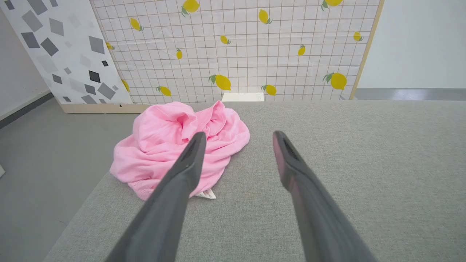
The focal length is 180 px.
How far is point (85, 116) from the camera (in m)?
1.204
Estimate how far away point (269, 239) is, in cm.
19.8
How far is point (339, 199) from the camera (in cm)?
22.5
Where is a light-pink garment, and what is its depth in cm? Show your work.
Position in the image: (169, 123)
Opposite edges: (139, 197), (210, 107)
Span in the image = √((210 - 139)² + (197 - 107)²) = 115 px
Real span ≈ 20.2 cm
Depth = focal length × real span / span in the image = 180 × 20.2 / 115 = 31.6 cm
